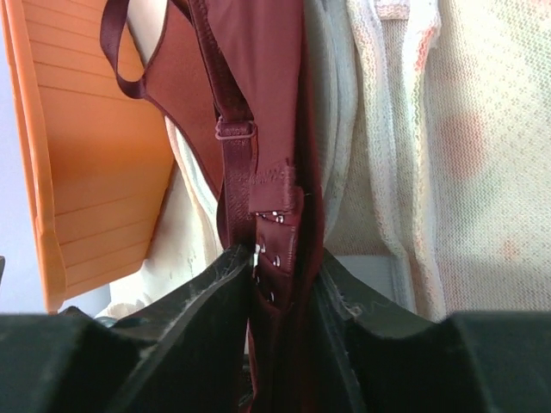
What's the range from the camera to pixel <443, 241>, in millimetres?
122
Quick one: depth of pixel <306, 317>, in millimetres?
115
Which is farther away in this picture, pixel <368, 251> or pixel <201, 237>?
pixel <201, 237>
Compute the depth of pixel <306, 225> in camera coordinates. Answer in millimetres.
113
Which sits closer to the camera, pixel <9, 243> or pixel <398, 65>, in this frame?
pixel <398, 65>
